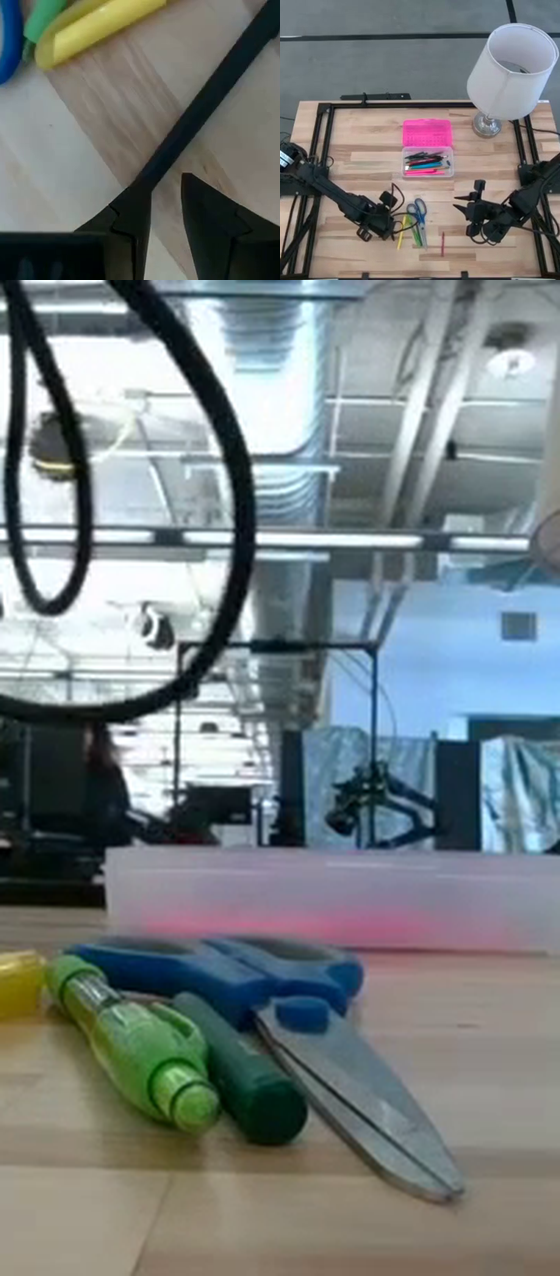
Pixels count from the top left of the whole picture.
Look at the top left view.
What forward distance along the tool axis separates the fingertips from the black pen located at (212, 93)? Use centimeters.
1.0
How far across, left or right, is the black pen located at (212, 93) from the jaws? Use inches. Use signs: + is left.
-0.7
